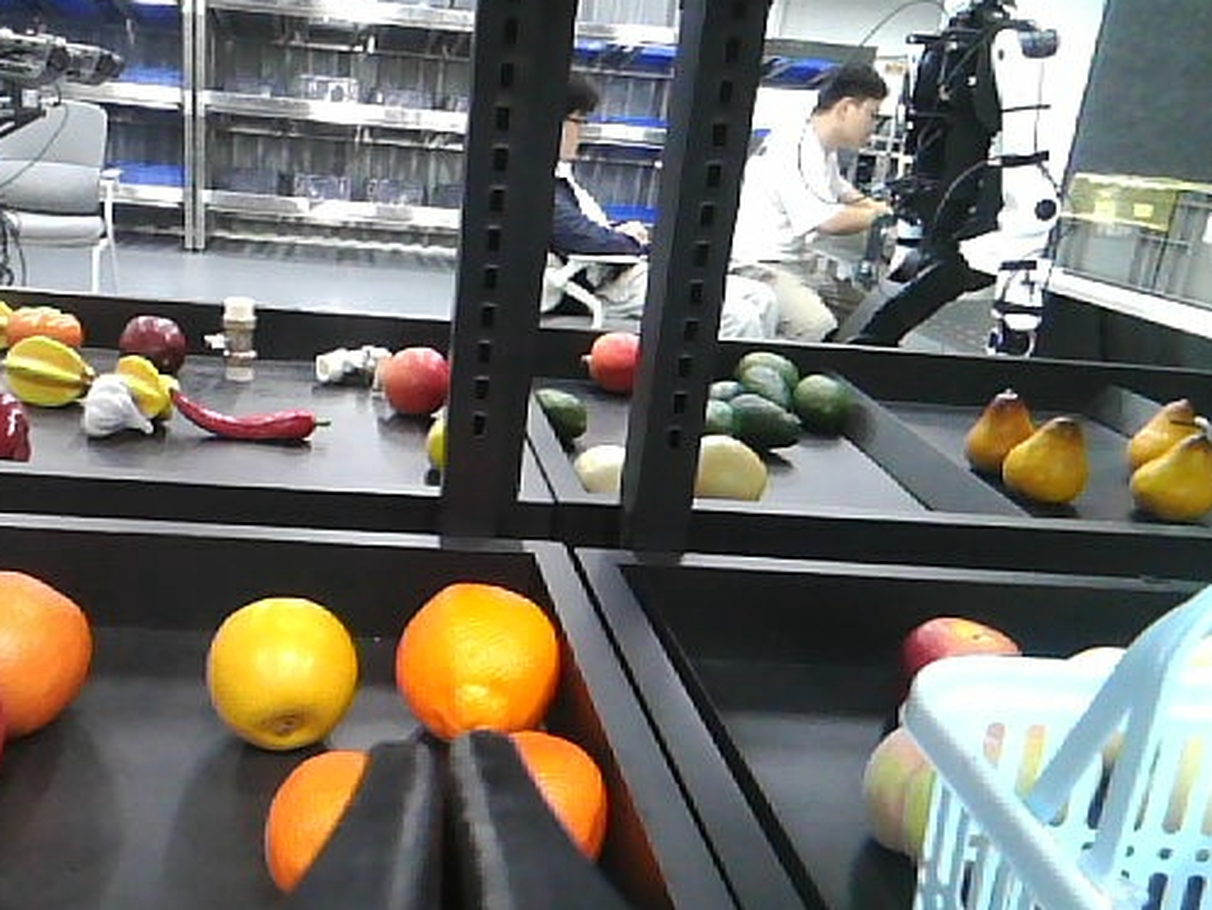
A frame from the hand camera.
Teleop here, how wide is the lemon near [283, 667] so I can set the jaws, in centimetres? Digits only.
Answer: 8.2
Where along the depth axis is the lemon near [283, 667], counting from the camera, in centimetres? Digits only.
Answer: 64.1
